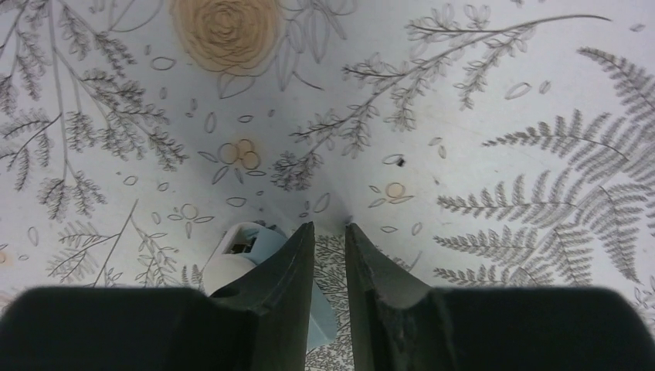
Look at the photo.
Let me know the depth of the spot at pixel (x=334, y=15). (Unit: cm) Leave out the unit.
11.6
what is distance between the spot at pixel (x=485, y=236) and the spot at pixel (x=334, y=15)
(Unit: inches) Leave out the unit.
4.4
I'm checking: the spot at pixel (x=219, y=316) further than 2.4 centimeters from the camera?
Yes.
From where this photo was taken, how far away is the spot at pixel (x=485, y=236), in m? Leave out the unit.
0.148
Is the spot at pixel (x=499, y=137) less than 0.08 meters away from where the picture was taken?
No.
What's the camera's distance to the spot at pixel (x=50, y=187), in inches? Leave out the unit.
6.1
